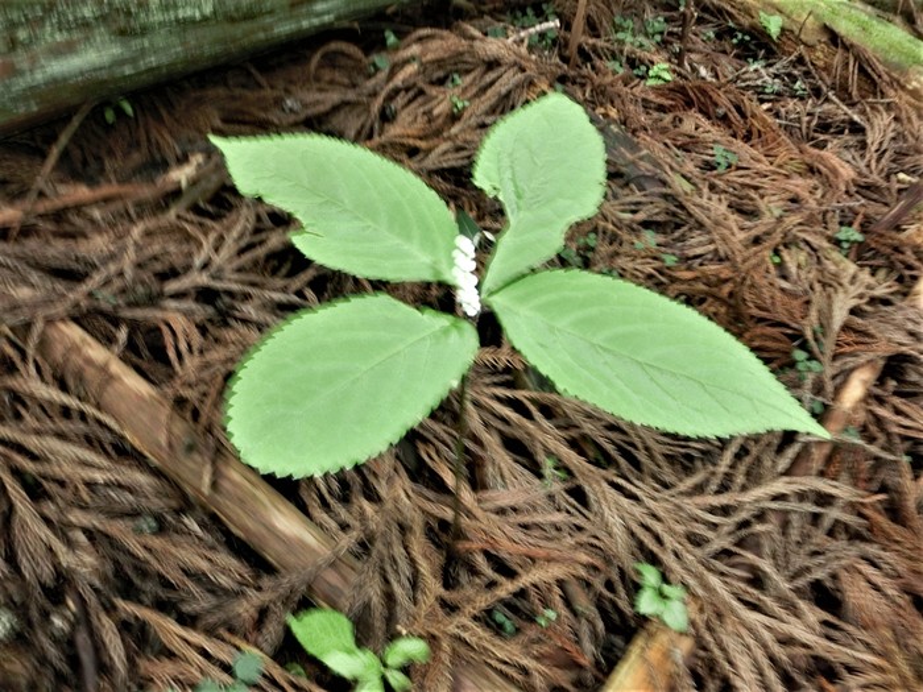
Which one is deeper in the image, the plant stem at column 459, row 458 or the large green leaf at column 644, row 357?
the plant stem
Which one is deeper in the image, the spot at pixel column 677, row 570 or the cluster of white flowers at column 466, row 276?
the spot at pixel column 677, row 570
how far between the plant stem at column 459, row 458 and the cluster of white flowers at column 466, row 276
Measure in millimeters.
approximately 65 millimeters
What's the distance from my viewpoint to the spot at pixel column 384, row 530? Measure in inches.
approximately 13.7 inches
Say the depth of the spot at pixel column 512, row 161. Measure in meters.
approximately 0.312 meters
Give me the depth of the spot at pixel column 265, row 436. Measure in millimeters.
approximately 244 millimeters
